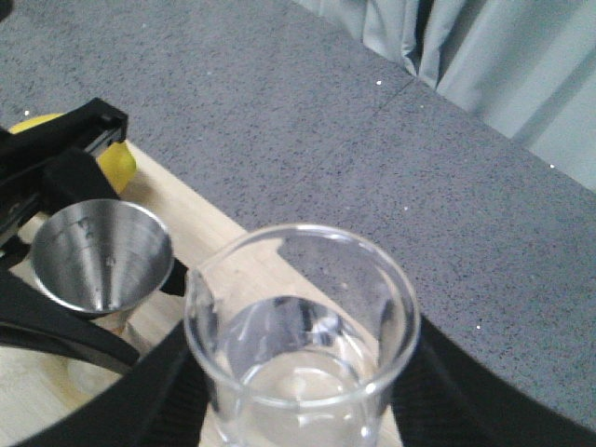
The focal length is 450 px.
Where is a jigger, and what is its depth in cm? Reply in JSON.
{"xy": [102, 253], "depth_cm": 17.9}
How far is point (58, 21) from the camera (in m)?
0.459
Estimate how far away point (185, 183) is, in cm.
38.3
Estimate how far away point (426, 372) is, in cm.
8.6
